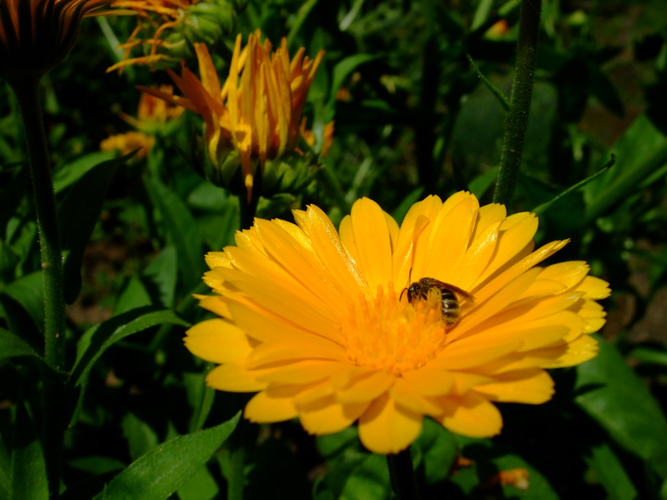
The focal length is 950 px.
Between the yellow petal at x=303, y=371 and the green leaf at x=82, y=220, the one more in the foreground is the yellow petal.
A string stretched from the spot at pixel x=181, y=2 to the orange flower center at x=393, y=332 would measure 7 cm.
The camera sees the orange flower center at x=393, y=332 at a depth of 15 cm.
